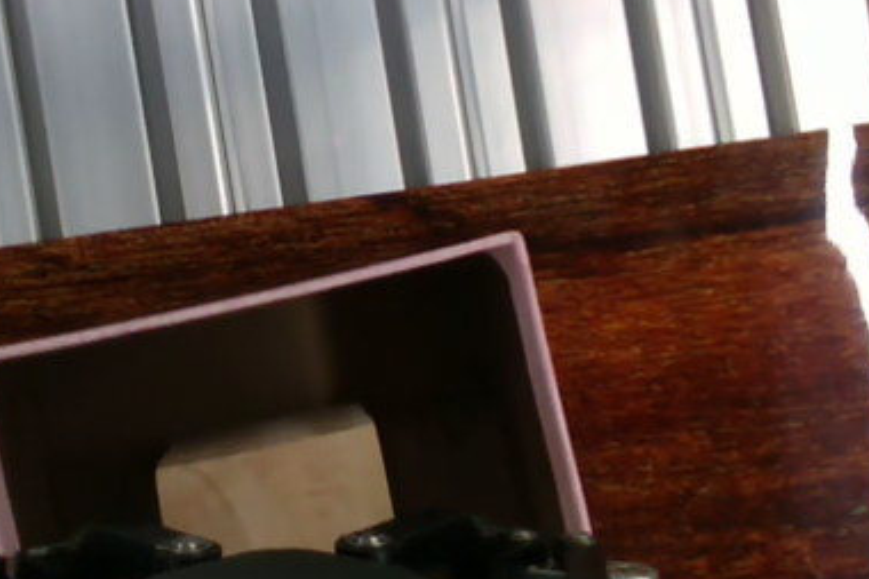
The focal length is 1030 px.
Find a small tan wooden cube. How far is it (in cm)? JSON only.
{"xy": [280, 486], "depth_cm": 26.8}
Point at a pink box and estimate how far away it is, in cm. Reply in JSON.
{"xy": [405, 337], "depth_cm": 32.9}
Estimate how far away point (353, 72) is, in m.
0.338
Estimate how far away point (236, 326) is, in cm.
33.0
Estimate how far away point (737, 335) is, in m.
0.336
